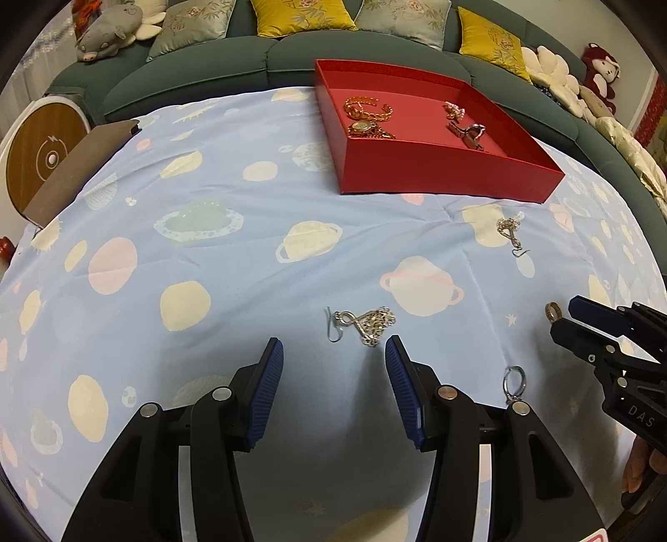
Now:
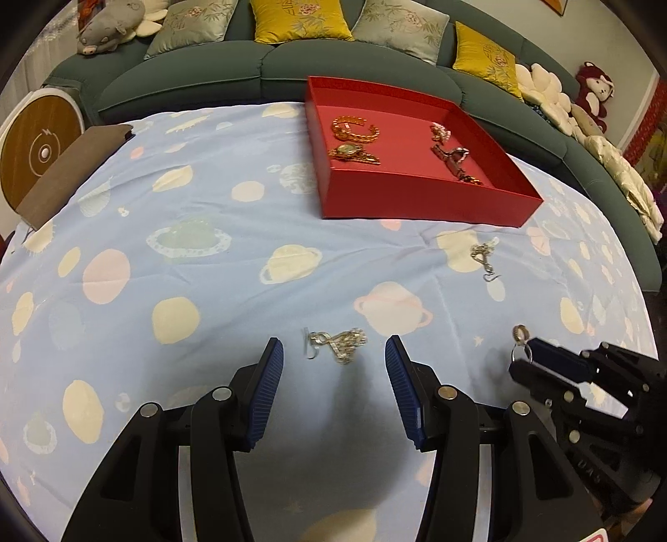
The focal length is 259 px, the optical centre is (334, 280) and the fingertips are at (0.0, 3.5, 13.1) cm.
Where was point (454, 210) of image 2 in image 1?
[476, 184]
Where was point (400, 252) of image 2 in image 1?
[425, 226]
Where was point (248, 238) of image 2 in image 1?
[261, 217]
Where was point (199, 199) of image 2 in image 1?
[209, 181]
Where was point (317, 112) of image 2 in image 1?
[328, 92]
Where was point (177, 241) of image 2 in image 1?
[187, 224]
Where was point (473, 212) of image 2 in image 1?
[496, 187]
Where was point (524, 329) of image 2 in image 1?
[557, 307]
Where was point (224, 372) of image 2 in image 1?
[237, 358]
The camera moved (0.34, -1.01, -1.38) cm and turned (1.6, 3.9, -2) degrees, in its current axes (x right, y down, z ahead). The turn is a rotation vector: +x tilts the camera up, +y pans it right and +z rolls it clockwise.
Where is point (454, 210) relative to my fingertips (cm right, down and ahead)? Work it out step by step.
In image 1: (476, 184)
Lens distortion: too large to triangulate
Depth by eye ≈ 20.9 cm
Right of the camera ≈ 10.8 cm
Down from the camera ≈ -6.3 cm
From the fingertips = (right, down, depth) - fingertips = (10.8, -6.3, 20.9) - (0.0, 3.5, 13.1) = (10.8, -9.8, 7.8) cm
Is that point where the fingertips would close? no
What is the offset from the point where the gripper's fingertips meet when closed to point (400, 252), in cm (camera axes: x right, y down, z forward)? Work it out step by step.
In image 1: (425, 226)
Lens distortion: too large to triangulate
Depth by eye ≈ 19.7 cm
Right of the camera = (x - centre x) · depth / focal length = (400 - 334) · 19.7 / 259 = 5.0 cm
Down from the camera = (y - centre y) · depth / focal length = (252 - 280) · 19.7 / 259 = -2.1 cm
From the fingertips = (right, down, depth) - fingertips = (5.0, -2.1, 19.7) - (0.0, 3.5, 13.1) = (5.0, -5.6, 6.6) cm
Is that point where the fingertips would close? no
